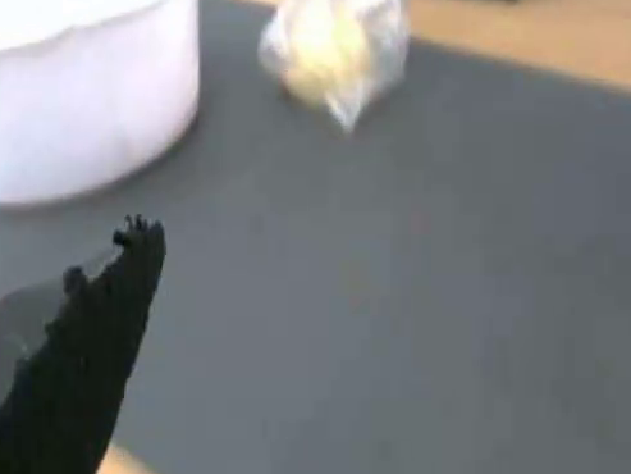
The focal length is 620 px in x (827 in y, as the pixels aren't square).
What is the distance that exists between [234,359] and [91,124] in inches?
6.37

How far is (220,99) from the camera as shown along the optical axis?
0.54m

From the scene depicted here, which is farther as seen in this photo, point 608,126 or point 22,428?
point 608,126

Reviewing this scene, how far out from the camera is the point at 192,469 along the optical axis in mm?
284

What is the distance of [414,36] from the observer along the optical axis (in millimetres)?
594

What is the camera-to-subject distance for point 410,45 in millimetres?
571

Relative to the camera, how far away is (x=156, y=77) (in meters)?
0.43

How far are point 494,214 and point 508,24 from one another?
0.873ft

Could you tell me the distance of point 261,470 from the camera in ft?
0.91

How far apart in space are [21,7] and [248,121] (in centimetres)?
21.1

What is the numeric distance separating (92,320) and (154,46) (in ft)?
1.10

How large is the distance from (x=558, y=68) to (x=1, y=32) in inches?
18.26

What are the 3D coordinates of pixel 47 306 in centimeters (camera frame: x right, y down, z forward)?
(-3.9, 0.8, 9.5)

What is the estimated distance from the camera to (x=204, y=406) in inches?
12.12

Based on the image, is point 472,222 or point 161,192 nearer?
point 472,222

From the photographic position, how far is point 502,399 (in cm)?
28.5

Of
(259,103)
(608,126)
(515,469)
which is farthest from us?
(259,103)

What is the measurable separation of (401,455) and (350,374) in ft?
0.15

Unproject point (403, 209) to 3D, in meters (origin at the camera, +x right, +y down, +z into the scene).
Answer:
(0.058, -0.013, 0.394)

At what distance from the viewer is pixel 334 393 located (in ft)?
0.99

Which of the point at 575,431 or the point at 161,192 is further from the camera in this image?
the point at 161,192

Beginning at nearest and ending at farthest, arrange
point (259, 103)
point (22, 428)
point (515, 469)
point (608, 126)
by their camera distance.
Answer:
point (22, 428), point (515, 469), point (608, 126), point (259, 103)

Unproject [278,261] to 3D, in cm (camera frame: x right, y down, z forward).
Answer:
(-2.1, 1.1, 37.7)
